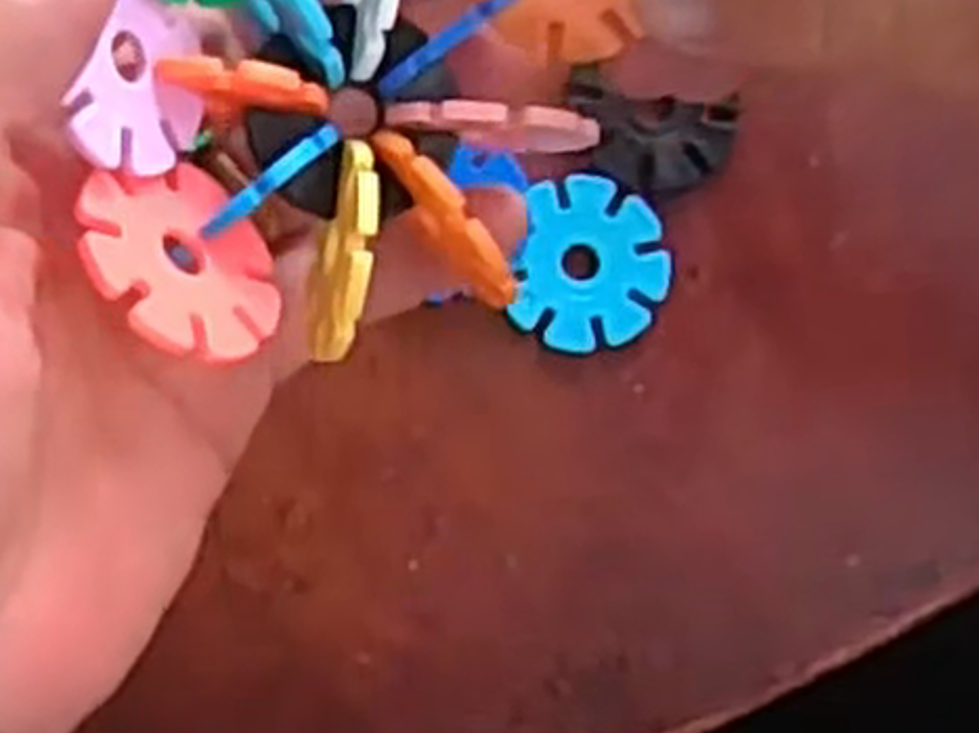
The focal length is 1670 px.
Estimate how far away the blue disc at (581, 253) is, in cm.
30.6
